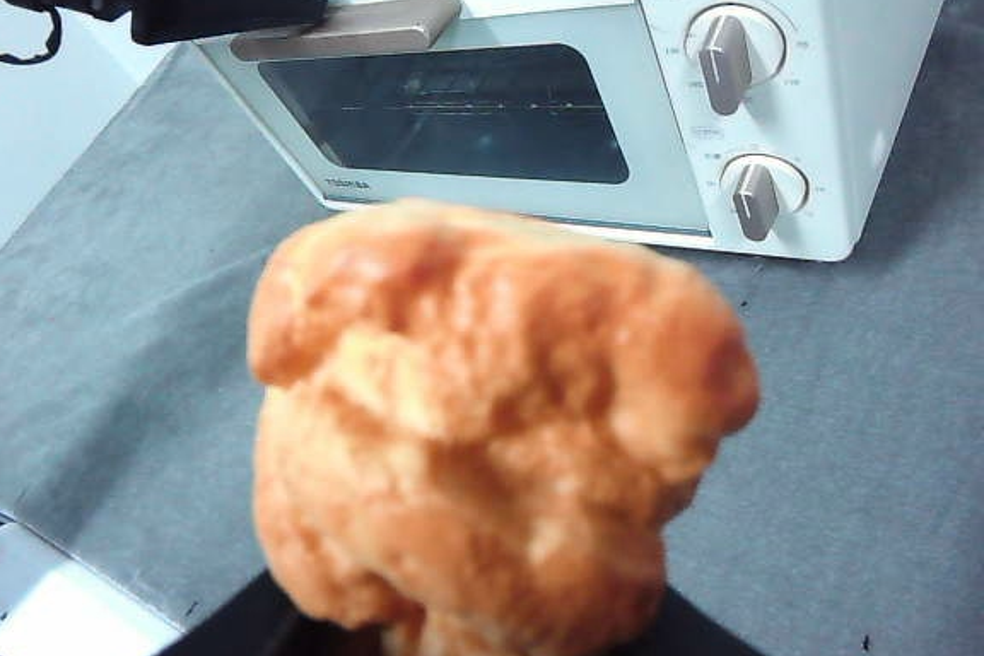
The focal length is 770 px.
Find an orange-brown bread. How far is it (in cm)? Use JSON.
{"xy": [491, 431], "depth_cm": 7.1}
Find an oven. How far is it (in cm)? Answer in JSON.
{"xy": [574, 89], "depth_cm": 35.1}
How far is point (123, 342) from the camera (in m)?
0.63
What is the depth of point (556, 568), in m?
0.07
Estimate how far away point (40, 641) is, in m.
0.49
